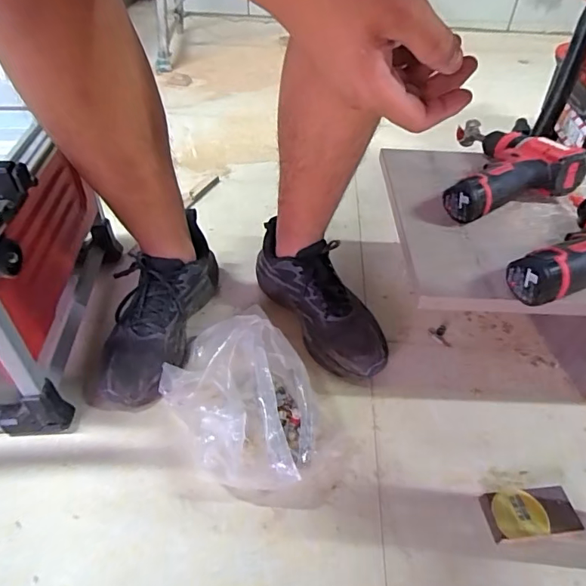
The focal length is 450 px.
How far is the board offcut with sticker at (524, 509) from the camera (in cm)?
50.3
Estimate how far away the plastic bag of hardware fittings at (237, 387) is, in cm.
55.9
